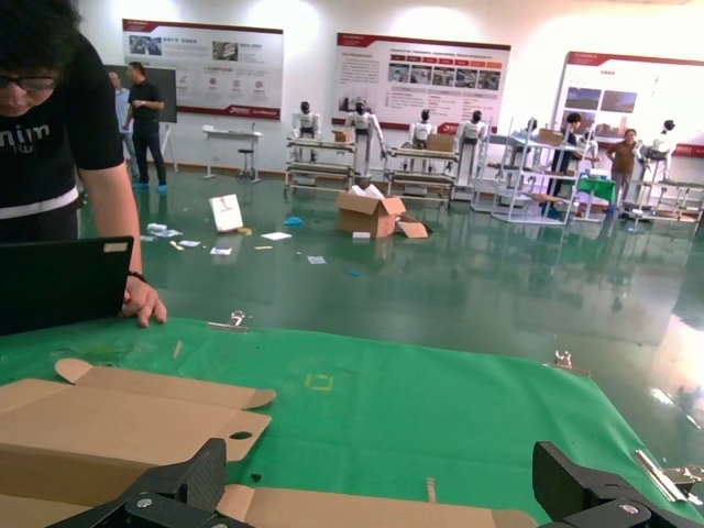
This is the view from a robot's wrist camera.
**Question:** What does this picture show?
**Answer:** A robot gripper's view over a cloth-covered work surface with cardboard on it, with a person at a dark screen on the left and a large room with humanoid robots, people and wall posters behind.

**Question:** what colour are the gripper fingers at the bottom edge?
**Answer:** Black

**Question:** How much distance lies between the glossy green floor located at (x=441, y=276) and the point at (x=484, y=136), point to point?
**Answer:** Approx. 8.3 feet

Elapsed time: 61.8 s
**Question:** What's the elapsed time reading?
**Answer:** The elapsed time is 61.8 s.

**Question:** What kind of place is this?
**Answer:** A large indoor robotics workspace

